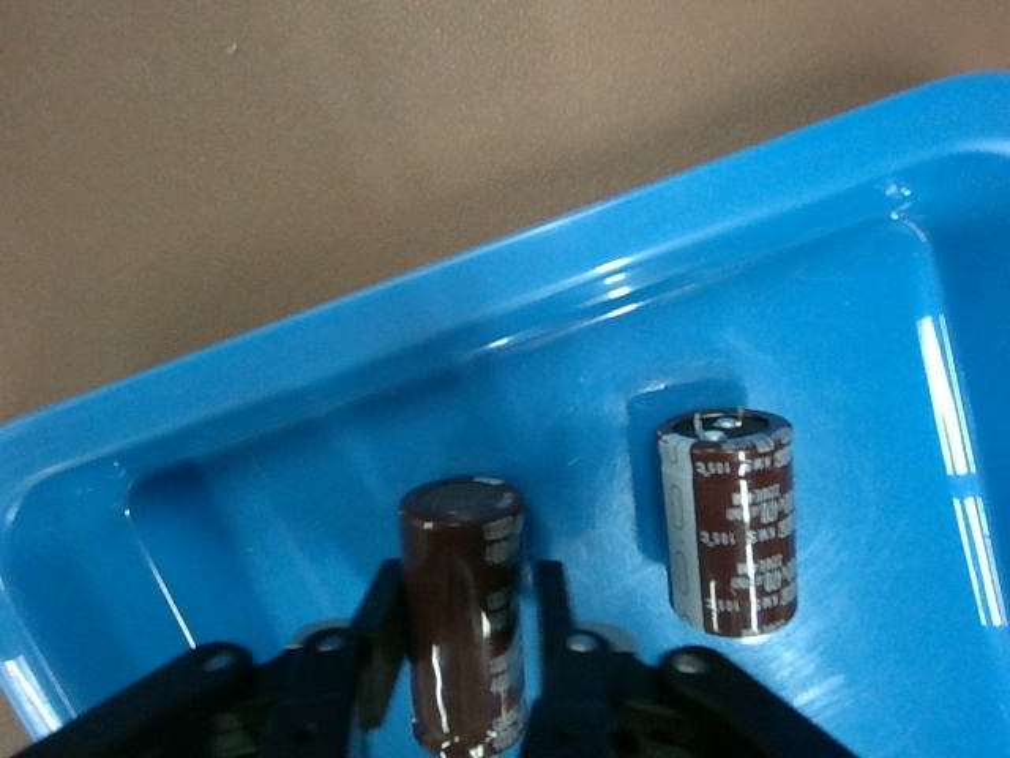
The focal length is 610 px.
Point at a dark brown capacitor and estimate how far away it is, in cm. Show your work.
Location: (463, 592)
Endpoints: (407, 617), (518, 617)
Span in pixels = 518 − 407 = 111 px
Real span ≈ 2.5 cm
Distance from the camera = focal length × real span / span in pixels = 610 × 2.5 / 111 = 13.7 cm
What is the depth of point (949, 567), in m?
0.162
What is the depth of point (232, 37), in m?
0.137
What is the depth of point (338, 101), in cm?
14.0
